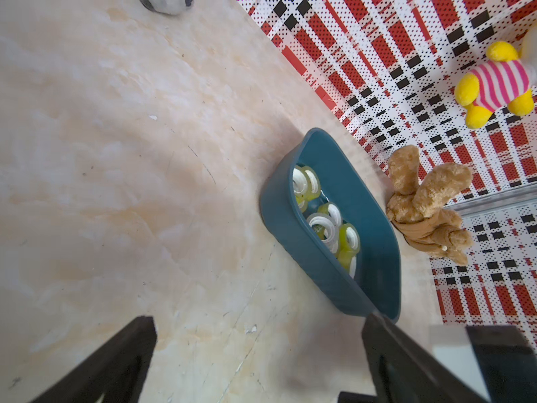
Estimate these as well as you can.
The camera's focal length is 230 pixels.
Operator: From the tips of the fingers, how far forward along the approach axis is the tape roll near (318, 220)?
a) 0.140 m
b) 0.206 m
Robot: b
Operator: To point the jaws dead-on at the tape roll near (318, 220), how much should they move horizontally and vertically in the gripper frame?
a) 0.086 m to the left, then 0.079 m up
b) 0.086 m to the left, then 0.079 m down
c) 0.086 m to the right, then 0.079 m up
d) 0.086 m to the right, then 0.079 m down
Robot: d
